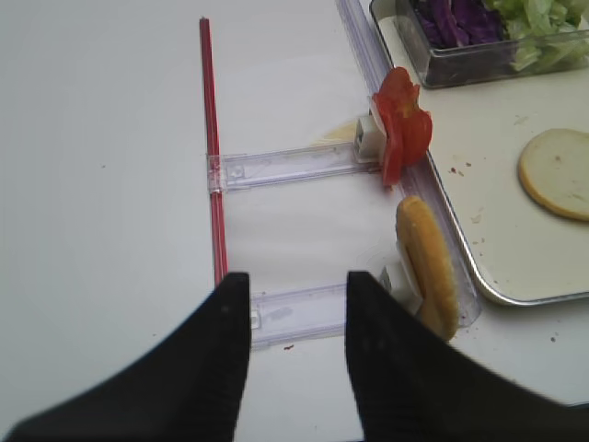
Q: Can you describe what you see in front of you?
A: I see a clear plastic frame with a red object and a tan-orange object attached to it, next to a tray holding a pale round item and a container of shredded purple and green pieces, with my dark gripper fingers at the bottom.
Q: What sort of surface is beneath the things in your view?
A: They are on a plain, whitish flat surface.
Q: With 40 cm more along my pointing direction, would I still be short of the spot seen at (402, 133)?
A: no
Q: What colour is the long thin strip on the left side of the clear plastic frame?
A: Red
